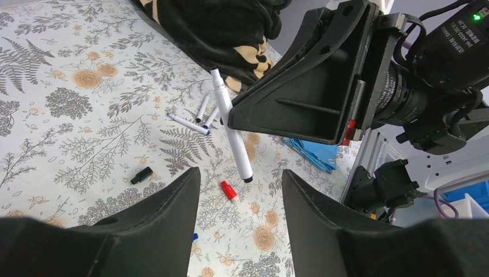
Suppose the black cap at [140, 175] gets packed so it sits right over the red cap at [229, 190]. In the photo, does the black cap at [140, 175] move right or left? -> right
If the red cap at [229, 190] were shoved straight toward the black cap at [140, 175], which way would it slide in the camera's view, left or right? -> left
